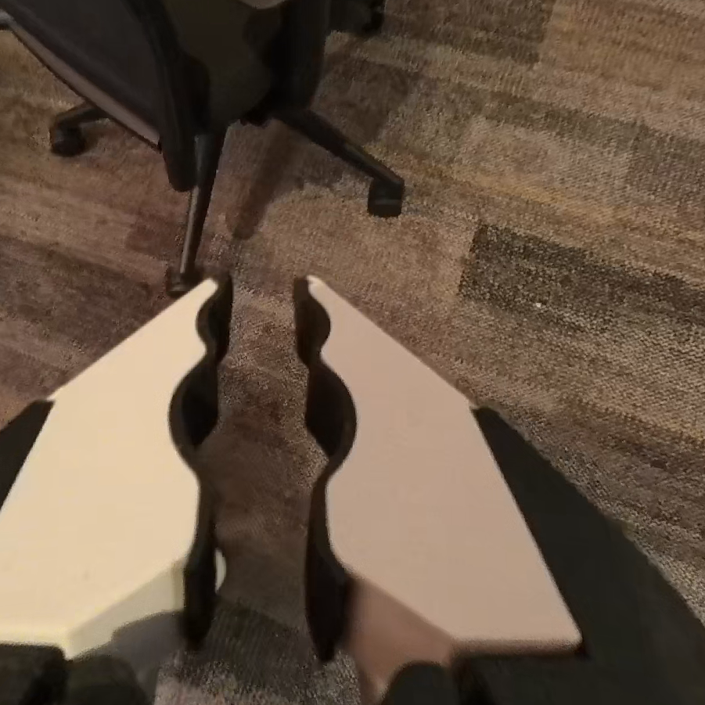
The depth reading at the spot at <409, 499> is 81 millimetres.
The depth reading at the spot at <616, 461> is 1070 millimetres.
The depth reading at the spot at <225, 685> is 1001 millimetres.
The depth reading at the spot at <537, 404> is 1087 millimetres.
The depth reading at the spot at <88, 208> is 1154 millimetres.
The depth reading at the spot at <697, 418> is 1083 millimetres.
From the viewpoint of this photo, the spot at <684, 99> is 1189 millimetres away.
